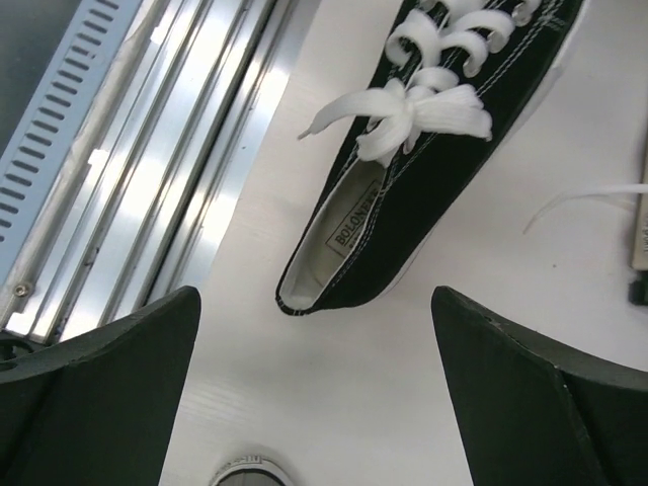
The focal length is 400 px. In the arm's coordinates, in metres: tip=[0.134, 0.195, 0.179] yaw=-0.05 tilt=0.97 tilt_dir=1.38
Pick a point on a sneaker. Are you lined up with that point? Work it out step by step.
Sneaker: pixel (469, 66)
Spot straight below the gripper: (292, 294)
Gap right in the picture ≈ 0.072 m
Gap up in the picture ≈ 0.104 m
Picture right, in the arm's axes = (cos(yaw), sin(yaw)) = (cos(-0.05), sin(-0.05)) = (0.999, -0.050)
Picture up, in the arm's axes = (-sin(yaw), cos(yaw)) = (0.050, 0.999)
Move = gap right × picture right + gap up × picture up = 0.072 × (0.999, -0.050) + 0.104 × (0.050, 0.999) = (0.077, 0.100) m
New position = tip + move = (0.134, 0.195) + (0.077, 0.100) = (0.211, 0.295) m
Distance to move = √(0.077² + 0.100²) = 0.126 m
Lined up (within 0.02 m)? 0.126 ≥ 0.02, so no
